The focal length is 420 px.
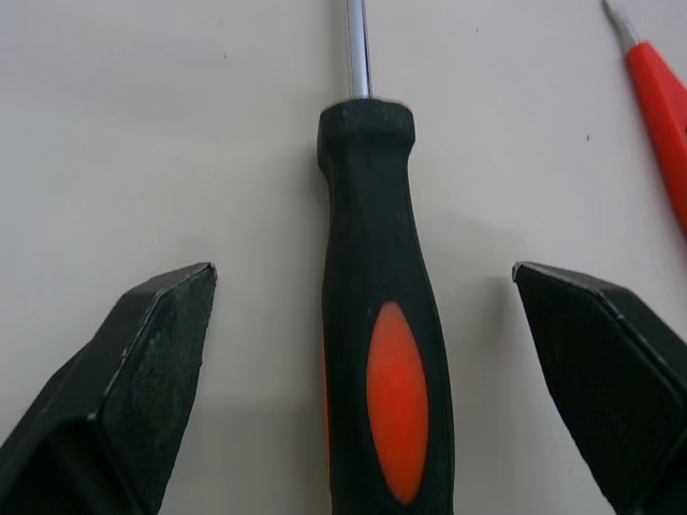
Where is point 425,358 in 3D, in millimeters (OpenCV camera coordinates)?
(16, 19, 82)

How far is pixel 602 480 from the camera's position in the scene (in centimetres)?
6.8

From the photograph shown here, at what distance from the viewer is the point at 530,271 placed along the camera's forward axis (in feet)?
0.30

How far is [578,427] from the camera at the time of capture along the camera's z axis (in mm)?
75

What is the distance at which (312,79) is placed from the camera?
0.12 metres

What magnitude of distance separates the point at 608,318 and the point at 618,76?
12.0 centimetres

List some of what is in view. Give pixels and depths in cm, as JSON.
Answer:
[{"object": "screwdriver", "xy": [379, 354], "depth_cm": 8.0}]

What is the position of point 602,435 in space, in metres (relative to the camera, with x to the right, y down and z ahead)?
(0.042, 0.029, 0.068)

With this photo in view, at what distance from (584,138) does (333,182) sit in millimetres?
92

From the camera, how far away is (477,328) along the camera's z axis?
105 millimetres

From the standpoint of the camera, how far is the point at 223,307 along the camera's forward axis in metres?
0.10

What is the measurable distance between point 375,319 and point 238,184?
0.187ft

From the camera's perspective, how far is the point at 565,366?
0.08 metres

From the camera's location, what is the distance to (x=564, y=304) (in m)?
0.08

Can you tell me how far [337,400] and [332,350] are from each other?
0.01 meters

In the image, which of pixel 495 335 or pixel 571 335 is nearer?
pixel 571 335

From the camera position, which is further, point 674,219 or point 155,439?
point 674,219

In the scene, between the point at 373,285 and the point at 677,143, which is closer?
the point at 373,285
